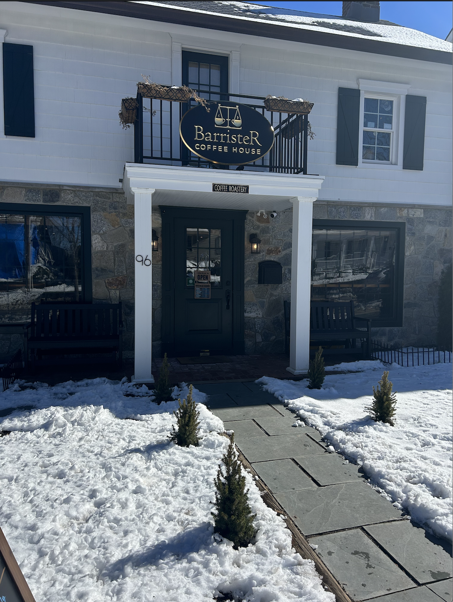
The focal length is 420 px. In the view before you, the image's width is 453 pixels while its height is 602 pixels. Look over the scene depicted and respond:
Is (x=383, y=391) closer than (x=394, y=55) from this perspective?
Yes

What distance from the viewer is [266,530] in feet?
8.93

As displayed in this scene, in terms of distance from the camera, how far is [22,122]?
22.1 ft

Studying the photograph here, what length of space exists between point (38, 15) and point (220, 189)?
13.5ft

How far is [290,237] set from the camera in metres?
8.23

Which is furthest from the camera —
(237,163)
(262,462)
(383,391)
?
(237,163)

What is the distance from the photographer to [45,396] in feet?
17.4

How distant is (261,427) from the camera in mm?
4551

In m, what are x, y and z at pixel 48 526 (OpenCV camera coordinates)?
(-1.15, 1.46, 2.74)

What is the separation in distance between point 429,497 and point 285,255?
5672 millimetres

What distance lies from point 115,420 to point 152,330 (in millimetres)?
3249

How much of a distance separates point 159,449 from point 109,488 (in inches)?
27.7

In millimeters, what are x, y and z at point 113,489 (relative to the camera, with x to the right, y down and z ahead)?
(-852, 1424, 3199)

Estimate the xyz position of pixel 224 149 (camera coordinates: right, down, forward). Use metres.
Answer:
(-0.04, -2.19, 6.11)

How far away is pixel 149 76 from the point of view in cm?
717

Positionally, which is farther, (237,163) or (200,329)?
(200,329)

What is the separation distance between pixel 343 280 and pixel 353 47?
13.9ft

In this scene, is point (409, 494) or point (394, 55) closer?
point (409, 494)

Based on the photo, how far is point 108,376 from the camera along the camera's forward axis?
639cm

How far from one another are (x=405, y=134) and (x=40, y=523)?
8897mm

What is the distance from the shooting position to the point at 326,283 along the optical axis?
27.6ft

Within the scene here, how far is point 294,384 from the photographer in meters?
6.07

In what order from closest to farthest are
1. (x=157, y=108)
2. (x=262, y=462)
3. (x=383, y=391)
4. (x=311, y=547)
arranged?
(x=311, y=547)
(x=262, y=462)
(x=383, y=391)
(x=157, y=108)
